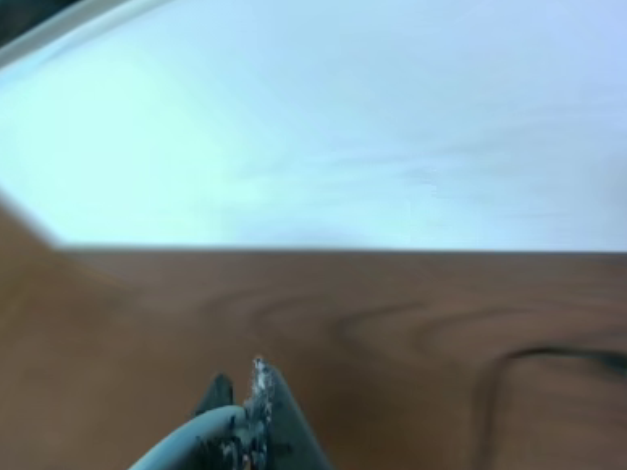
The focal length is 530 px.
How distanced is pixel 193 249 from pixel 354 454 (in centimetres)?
43.0

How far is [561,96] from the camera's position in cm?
39.5

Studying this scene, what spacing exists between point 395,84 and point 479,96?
0.063 meters

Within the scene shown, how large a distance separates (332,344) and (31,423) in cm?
47.8

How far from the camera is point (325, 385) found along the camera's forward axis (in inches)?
21.63

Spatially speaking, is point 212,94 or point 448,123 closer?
point 448,123

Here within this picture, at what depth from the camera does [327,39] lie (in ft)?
1.368

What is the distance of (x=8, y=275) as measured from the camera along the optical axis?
954 mm

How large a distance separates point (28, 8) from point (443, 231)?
21.78 inches

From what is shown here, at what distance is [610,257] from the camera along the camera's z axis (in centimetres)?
50.8

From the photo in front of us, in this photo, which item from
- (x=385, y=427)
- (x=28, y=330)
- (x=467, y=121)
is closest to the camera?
(x=467, y=121)

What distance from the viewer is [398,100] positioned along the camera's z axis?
443 millimetres

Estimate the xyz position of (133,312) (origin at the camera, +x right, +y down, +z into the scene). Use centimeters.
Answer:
(-27.7, 11.9, 77.5)

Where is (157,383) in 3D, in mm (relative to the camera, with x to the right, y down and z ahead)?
(-201, 192, 655)

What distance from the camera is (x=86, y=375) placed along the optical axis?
0.732m

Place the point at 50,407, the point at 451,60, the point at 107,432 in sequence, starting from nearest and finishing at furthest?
1. the point at 451,60
2. the point at 107,432
3. the point at 50,407

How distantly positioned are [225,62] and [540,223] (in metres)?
0.318

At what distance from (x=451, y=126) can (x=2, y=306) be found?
2.948ft

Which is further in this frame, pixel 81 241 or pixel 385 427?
pixel 81 241

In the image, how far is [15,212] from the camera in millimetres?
960

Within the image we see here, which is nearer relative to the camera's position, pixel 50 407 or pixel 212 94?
pixel 212 94

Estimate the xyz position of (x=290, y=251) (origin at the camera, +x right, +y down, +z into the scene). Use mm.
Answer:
(-33, 21, 702)

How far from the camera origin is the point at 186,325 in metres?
0.703
